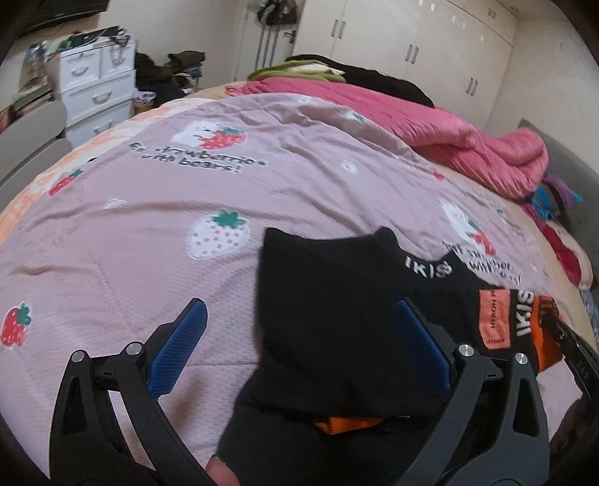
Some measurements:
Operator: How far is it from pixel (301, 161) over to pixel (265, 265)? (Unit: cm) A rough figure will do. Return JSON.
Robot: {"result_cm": 24}
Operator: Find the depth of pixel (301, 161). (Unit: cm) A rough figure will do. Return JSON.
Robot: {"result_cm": 39}
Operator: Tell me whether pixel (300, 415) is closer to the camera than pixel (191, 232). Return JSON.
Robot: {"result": true}
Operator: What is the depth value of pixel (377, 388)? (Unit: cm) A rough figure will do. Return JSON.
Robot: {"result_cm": 13}
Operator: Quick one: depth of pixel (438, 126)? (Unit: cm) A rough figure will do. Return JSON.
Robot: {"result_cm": 65}
